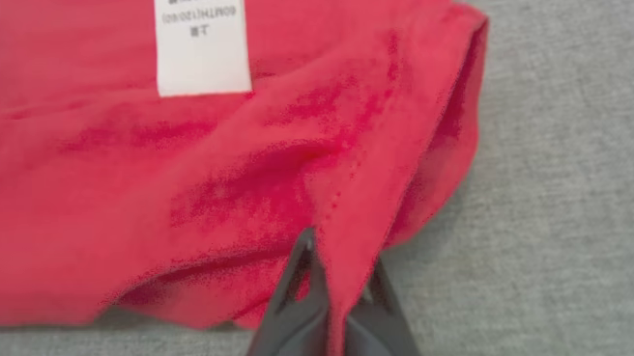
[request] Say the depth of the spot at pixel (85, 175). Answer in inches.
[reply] 5.6
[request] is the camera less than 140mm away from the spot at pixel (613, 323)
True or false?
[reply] true
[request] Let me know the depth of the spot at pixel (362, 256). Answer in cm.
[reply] 9.0
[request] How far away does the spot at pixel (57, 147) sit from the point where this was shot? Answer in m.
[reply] 0.147
